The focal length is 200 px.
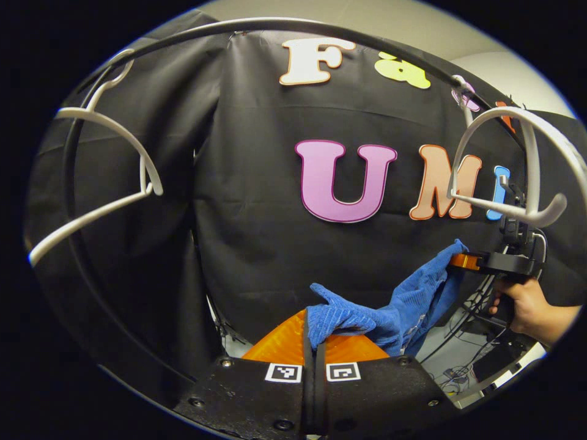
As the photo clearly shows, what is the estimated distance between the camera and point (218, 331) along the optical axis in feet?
2.316

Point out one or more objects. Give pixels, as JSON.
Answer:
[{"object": "hangers", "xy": [103, 211]}, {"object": "blue cloth", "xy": [397, 308]}]

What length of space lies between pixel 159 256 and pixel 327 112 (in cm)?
66.6

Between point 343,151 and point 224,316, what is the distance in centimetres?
82.2

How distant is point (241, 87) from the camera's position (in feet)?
1.632

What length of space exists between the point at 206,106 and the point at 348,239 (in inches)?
25.28

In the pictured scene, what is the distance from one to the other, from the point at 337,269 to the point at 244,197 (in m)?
0.375

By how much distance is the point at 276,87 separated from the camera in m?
0.497

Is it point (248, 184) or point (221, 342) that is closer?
point (248, 184)

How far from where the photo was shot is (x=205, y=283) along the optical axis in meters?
0.650

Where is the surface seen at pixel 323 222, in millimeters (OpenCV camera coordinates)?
(87, 9, 558)

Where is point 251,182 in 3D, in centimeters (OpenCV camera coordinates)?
(-12.6, -12.5, 55.7)

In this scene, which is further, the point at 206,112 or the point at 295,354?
the point at 206,112

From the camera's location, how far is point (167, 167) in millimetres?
404

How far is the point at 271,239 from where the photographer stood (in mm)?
578

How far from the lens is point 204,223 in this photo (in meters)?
0.590

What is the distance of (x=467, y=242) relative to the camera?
52.9 centimetres
